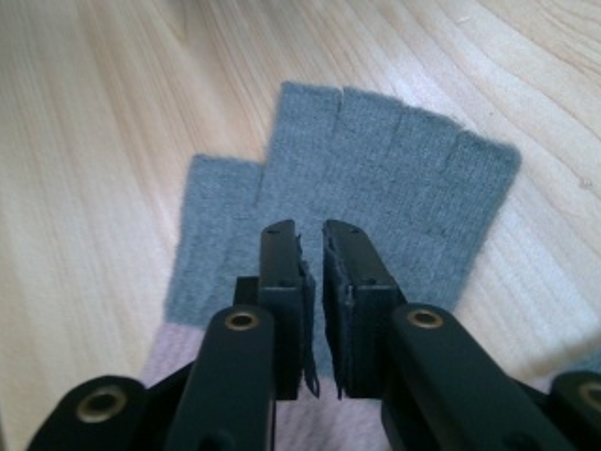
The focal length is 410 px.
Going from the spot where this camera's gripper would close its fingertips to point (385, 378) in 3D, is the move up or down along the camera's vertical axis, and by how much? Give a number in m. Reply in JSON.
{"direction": "down", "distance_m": 0.022}

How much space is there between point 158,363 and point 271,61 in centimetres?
13.1

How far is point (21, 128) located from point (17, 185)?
28 millimetres

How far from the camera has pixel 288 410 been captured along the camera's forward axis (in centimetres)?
14.0

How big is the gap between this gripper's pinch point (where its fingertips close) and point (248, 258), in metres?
0.046

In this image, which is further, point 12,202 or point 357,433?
point 12,202

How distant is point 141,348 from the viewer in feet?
0.493

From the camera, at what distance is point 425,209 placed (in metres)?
0.148

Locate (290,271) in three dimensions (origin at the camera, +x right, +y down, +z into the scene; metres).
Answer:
(-0.002, 0.009, 0.082)

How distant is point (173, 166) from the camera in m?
0.168

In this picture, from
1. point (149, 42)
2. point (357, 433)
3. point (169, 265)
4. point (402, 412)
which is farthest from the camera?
point (149, 42)

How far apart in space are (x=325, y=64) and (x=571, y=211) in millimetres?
108

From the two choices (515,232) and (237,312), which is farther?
(515,232)

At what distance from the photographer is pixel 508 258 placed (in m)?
0.147

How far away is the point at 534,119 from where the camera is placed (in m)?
0.158

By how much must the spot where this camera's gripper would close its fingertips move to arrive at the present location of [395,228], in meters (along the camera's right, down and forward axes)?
(0.032, -0.005, 0.036)

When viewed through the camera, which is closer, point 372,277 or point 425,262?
point 372,277

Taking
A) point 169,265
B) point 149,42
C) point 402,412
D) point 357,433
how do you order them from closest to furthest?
point 402,412 → point 357,433 → point 169,265 → point 149,42

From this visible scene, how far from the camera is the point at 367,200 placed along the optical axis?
152 millimetres

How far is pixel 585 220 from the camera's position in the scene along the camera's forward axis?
0.484ft

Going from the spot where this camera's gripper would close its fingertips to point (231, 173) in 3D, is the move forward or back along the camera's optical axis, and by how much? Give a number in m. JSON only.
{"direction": "forward", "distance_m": 0.048}

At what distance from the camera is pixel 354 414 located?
139 millimetres

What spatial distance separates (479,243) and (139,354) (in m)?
0.131

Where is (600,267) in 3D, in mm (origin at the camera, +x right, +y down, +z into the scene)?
(101, 14, 143)

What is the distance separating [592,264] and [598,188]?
0.027 meters

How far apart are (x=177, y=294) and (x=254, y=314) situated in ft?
0.301

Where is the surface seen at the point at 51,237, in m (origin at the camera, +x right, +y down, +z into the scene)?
(-0.105, 0.005, 0.165)
